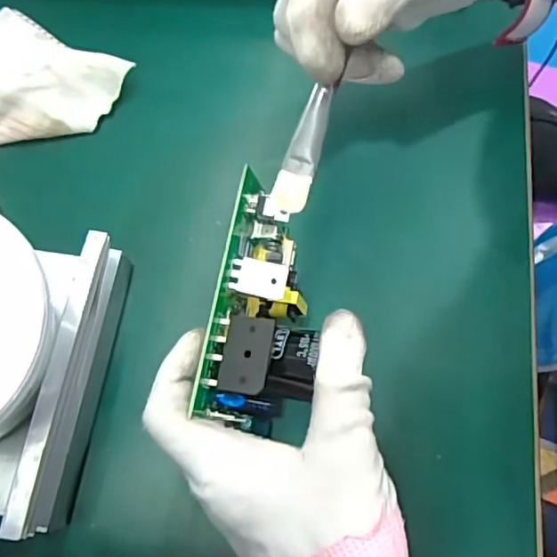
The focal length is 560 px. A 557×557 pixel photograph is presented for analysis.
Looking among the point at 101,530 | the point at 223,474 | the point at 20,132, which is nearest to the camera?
the point at 223,474

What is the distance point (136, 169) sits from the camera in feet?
1.06

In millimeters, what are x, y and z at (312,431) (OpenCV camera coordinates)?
(13, 57, 217)

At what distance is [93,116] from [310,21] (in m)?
0.18

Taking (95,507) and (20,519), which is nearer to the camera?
(20,519)

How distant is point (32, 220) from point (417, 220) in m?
0.22

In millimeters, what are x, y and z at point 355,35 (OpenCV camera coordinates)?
(28, -89, 196)

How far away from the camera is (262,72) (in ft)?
1.12

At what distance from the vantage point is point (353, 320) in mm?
227

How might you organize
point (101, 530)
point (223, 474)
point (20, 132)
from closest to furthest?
1. point (223, 474)
2. point (101, 530)
3. point (20, 132)

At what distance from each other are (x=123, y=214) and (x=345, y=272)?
0.13 m

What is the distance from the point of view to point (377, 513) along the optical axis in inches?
8.24

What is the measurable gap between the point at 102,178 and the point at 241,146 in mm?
84

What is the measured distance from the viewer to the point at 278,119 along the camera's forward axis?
329 mm

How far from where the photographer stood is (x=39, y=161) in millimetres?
322

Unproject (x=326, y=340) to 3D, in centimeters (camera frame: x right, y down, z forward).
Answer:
(1.9, 2.4, 22.3)

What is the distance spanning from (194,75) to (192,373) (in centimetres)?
21.1

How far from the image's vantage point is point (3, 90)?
1.027 ft

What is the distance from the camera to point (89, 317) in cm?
25.6

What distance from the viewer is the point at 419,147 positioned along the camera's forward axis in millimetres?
322

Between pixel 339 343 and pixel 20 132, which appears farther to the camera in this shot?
pixel 20 132

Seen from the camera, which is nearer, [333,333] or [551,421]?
[333,333]

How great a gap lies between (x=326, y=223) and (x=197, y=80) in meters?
0.13
